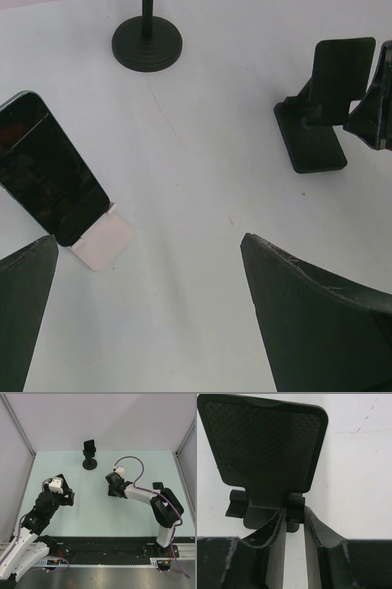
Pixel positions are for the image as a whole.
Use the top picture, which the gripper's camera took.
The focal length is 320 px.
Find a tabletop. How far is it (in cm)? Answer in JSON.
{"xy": [207, 163], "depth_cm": 42.7}
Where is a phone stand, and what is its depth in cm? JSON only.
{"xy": [103, 242], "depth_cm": 37.7}
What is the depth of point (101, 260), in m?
0.369
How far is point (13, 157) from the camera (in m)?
0.262
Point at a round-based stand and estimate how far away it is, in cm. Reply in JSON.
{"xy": [147, 45], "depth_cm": 49.1}
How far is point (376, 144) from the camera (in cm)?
32.0
